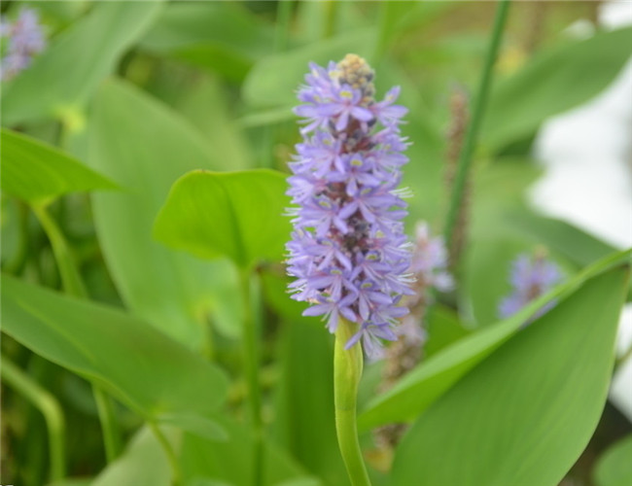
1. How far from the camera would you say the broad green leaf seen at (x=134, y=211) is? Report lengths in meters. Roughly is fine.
0.68 meters
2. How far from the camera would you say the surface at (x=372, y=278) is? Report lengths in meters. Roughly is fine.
0.41 meters
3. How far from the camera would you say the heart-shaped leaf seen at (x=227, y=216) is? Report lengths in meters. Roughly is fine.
0.53 meters
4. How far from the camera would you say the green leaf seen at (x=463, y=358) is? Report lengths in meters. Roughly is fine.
0.49 meters
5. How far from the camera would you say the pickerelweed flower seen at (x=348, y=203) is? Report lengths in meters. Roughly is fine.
0.41 meters
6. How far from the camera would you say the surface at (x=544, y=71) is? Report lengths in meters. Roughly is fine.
0.84 meters
